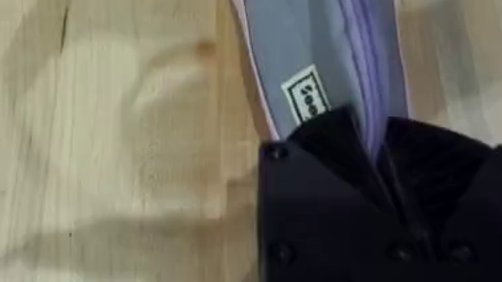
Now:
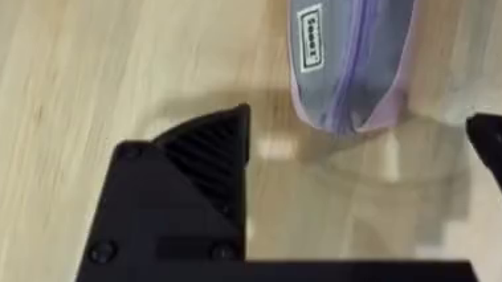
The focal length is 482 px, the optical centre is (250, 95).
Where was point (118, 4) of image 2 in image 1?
[16, 145]
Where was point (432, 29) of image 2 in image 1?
[416, 91]
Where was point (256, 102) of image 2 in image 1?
[236, 232]
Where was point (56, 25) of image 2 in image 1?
out of view
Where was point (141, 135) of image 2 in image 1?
out of view
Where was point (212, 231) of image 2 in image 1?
on the gripper
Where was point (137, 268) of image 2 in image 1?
on the gripper
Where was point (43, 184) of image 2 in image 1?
out of view
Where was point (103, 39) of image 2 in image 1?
[0, 198]
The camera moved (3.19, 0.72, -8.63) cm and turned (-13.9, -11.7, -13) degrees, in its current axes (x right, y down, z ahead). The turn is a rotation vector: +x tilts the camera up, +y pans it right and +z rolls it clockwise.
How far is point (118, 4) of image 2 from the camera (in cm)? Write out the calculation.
Match in image 1: (16, 145)
Lens distortion: small
With the camera's turn undone = (16, 145) rotated by (13.9, 11.7, 13) degrees = (133, -12)
Shift in y = -12 - 4 = -16 px
Pixels from centre = -12 - 95 = -107 px
Depth = (focal length × move down - pixels from centre × move ahead) / shift = (482 × 0.72 - (-107) × (-8.63)) / (-16) = (347.04 - 923.41) / (-16) = -576.37 / (-16) = 36.0 cm
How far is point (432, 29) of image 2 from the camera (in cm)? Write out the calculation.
Match in image 1: (416, 91)
Lens distortion: small
With the camera's turn undone = (416, 91) rotated by (13.9, 11.7, 13) degrees = (552, 21)
Shift in x = 552 - 432 = 120 px
Pixels from centre = 552 - 250 = 302 px
Depth = (focal length × move right - pixels from centre × move ahead) / shift = (482 × 3.19 - 302 × (-8.63)) / 120 = (1537.58 - (-2606.26)) / 120 = 4143.84 / 120 = 34.5 cm
